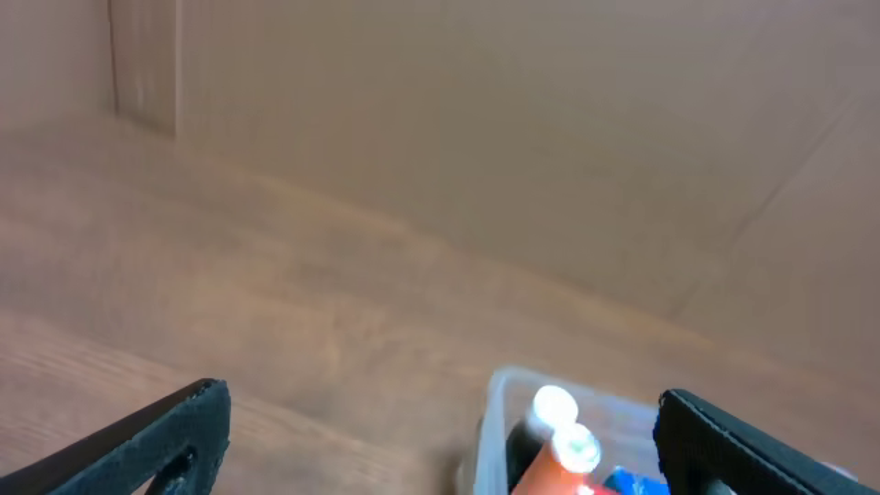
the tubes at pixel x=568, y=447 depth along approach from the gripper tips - 0.10 m
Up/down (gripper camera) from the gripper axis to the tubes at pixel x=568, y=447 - down
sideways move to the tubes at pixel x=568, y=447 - 0.07 m right
